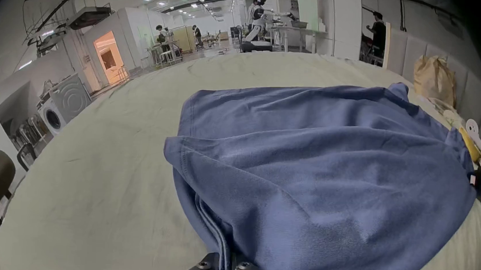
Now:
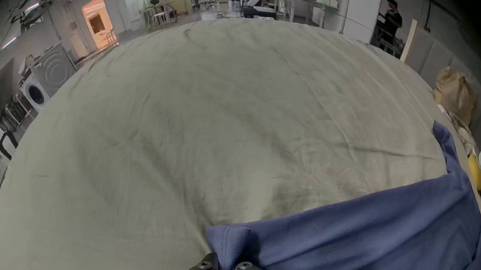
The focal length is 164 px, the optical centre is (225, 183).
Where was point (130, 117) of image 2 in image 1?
[154, 117]
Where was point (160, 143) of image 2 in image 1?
[174, 126]
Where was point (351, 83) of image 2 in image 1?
[312, 86]
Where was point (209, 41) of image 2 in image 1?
[208, 73]
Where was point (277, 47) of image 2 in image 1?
[258, 72]
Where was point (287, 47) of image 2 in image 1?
[265, 71]
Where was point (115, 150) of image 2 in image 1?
[143, 133]
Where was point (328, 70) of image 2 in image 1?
[294, 81]
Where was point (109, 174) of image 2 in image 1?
[139, 143]
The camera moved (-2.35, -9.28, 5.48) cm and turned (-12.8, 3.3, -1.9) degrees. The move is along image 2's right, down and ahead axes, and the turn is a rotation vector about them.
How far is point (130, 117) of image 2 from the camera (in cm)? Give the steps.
Match in image 1: (154, 117)
Lens distortion: too large to triangulate
Depth ≈ 15.3 cm
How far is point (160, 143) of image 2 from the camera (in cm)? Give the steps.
Match in image 1: (174, 126)
Lens distortion: too large to triangulate
Depth ≈ 12.9 cm
